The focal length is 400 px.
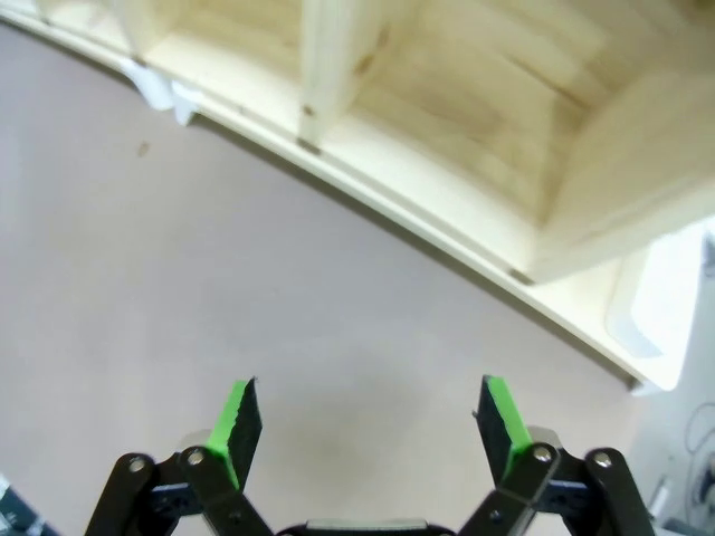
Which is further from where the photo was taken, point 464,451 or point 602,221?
point 464,451

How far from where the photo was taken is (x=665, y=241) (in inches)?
11.66

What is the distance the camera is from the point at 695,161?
0.136 metres

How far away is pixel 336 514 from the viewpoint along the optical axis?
296mm

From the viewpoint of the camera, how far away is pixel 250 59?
29.4 cm

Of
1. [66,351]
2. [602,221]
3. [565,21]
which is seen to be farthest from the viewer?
[66,351]

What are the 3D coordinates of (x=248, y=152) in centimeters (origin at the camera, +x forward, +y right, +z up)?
(34.8, -10.0, 11.5)

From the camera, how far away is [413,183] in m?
0.292

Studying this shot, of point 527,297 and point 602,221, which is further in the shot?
point 527,297

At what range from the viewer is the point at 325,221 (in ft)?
1.131

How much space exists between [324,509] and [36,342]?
30.0 centimetres

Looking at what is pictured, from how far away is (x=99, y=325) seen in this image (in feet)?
0.981

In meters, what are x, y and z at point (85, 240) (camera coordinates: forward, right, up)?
(0.311, -0.250, 0.034)

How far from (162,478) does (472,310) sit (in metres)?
0.302

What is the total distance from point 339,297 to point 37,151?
36.2 cm

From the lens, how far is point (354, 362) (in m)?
0.325

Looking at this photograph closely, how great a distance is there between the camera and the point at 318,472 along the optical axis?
0.302 metres

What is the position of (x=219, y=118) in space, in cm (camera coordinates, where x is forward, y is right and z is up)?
(31.0, -11.7, 13.4)

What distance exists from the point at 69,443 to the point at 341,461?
24.4 cm

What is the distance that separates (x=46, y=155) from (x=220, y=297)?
0.850ft

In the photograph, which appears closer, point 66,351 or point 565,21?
point 565,21

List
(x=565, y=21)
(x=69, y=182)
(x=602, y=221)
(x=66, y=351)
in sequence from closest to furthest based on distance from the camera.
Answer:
(x=602, y=221), (x=565, y=21), (x=66, y=351), (x=69, y=182)

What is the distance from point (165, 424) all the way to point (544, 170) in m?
0.381
